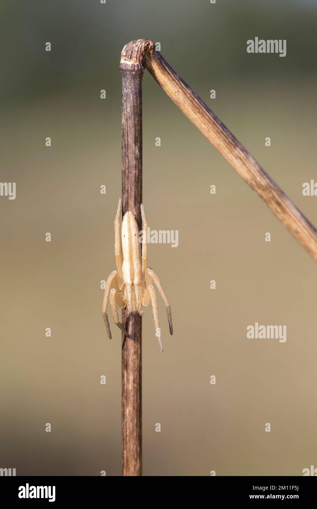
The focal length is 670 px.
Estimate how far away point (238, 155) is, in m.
0.050
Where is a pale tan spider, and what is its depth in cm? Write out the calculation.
Position in the image: (133, 276)
Opposite edges: (120, 198), (161, 350)
Span in pixels = √((161 − 120)² + (350 − 198)²) = 157 px
Actual span ≈ 1.4 cm
Distance from the camera = focal length × actual span / span in pixels = 670 × 1.4 / 157 = 6.0 cm
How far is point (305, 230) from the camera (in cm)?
4.9
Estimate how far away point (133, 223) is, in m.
0.054
